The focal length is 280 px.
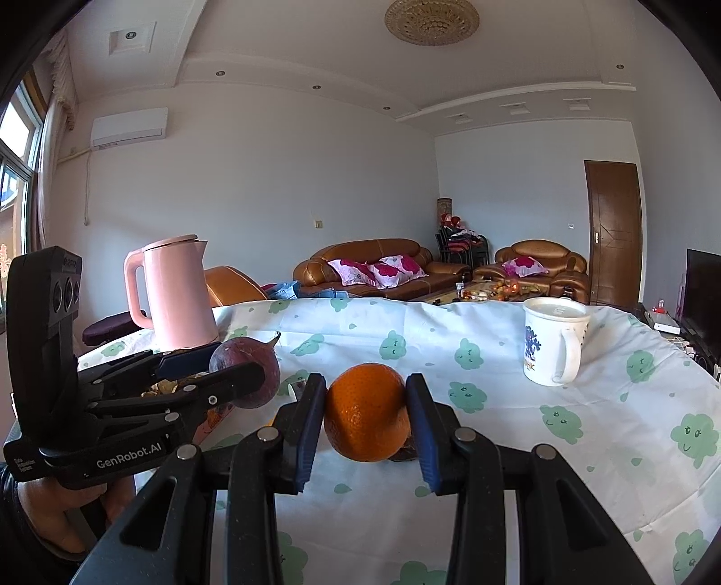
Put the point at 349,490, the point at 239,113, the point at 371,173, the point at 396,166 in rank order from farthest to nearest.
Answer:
1. the point at 396,166
2. the point at 371,173
3. the point at 239,113
4. the point at 349,490

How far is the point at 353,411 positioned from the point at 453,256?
4.205m

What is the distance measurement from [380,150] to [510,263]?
2375 millimetres

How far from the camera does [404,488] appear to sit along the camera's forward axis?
0.181 meters

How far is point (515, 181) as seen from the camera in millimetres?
3445

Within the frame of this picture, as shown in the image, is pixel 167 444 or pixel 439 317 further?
pixel 439 317

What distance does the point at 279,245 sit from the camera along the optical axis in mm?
2774

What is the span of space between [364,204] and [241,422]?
3523 millimetres

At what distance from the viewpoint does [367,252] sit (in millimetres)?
3221

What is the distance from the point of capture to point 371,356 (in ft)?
1.396

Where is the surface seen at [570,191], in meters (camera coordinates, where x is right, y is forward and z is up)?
(2.952, 2.866, 1.705)

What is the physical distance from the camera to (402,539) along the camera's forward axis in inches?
5.31

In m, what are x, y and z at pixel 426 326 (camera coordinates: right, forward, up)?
(0.102, 0.446, -0.027)

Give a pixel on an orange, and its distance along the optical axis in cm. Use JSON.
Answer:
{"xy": [366, 412], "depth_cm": 10.6}

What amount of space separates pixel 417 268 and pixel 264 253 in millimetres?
1788

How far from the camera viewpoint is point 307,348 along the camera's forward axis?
1.534 ft

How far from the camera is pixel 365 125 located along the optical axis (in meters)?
3.253

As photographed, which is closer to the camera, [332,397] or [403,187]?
[332,397]
